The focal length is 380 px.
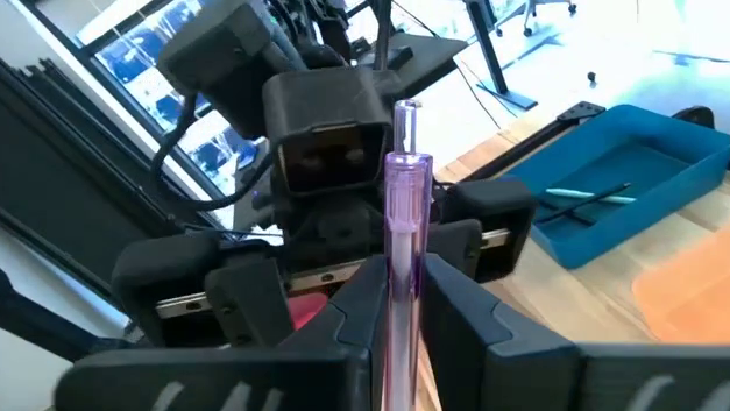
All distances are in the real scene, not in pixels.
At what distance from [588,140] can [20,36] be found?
3.85m

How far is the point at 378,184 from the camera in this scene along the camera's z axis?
181 millimetres

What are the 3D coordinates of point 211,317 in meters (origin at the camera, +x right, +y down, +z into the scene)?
(-0.071, 0.052, 0.176)

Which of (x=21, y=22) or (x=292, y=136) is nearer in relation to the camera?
(x=292, y=136)

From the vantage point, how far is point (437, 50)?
1.02m

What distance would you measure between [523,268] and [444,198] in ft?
1.40

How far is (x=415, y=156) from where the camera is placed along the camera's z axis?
9.6cm

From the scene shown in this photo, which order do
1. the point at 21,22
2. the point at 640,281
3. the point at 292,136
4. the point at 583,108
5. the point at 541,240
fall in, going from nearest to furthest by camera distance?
1. the point at 292,136
2. the point at 640,281
3. the point at 541,240
4. the point at 583,108
5. the point at 21,22

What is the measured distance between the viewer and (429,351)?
9.2 centimetres

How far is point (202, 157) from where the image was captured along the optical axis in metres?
3.47

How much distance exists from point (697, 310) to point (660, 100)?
203.9 centimetres

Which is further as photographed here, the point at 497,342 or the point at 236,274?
the point at 236,274

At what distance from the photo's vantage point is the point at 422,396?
0.48m

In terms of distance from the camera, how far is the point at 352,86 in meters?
0.16

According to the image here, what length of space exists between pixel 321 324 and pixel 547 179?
2.159 feet

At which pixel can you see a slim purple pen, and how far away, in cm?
(405, 247), 10.1 cm

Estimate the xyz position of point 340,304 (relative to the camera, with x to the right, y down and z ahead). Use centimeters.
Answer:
(-0.5, 2.0, 7.5)

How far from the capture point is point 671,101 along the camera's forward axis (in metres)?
1.87
